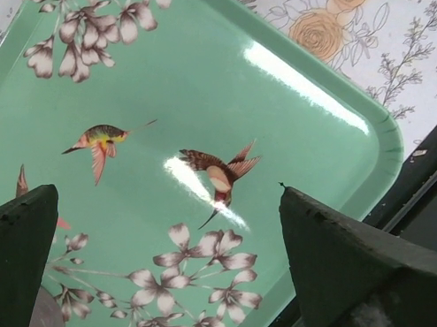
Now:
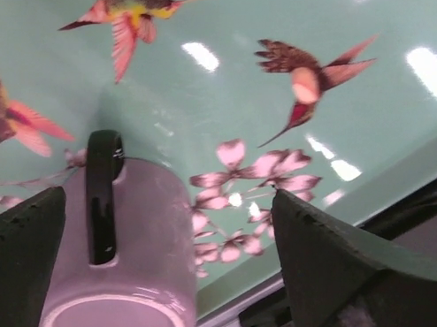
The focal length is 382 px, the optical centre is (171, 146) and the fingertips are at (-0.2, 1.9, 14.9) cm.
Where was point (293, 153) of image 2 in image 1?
[226, 233]
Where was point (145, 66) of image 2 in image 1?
[112, 173]
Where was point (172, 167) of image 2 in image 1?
[138, 251]
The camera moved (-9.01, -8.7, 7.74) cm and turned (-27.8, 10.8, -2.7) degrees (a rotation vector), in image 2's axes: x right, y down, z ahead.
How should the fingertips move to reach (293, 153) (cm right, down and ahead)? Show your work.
Match in image 1: (226, 233)
Lens distortion: small
Without the rotation = (226, 233) rotated by (27.8, -10.8, 2.7) degrees = (153, 44)
Disparity in x = 153 - 293 = -140 px
Pixels from centre = 153 - 171 = -18 px
Depth = (focal length * move right - pixels from centre * move ahead) / disparity = (382 * (-9.01) - (-18) * 7.74) / (-140) = (-3441.82 - (-139.32)) / (-140) = -3302.5 / (-140) = 23.6 cm
Right of the camera = (x - centre x) * depth / focal length = (293 - 171) * 23.6 / 382 = 7.5 cm
Down from the camera = (y - centre y) * depth / focal length = (153 - 146) * 23.6 / 382 = 0.4 cm
Offset = (right, down, depth) - fingertips = (7.5, 0.4, 23.6) - (-0.2, 1.9, 14.9) = (7.7, -1.5, 8.7) cm
If I closed now, would that point be between the fingertips? no
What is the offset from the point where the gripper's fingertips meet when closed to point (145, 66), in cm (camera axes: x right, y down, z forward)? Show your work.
Match in image 1: (112, 173)
Lens distortion: small
Without the rotation = (112, 173) rotated by (27.8, -10.8, 2.7) degrees = (28, -32)
Disparity in x = 28 - 145 = -117 px
Pixels from centre = 28 - 171 = -143 px
Depth = (focal length * move right - pixels from centre * move ahead) / disparity = (382 * (-9.01) - (-143) * 7.74) / (-117) = (-3441.82 - (-1106.82)) / (-117) = -2335 / (-117) = 20.0 cm
Right of the camera = (x - centre x) * depth / focal length = (145 - 171) * 20.0 / 382 = -1.4 cm
Down from the camera = (y - centre y) * depth / focal length = (66 - 146) * 20.0 / 382 = -4.2 cm
Offset = (right, down, depth) - fingertips = (-1.4, -4.2, 20.0) - (-0.2, 1.9, 14.9) = (-1.2, -6.1, 5.1) cm
If I closed now, would that point be between the fingertips? no
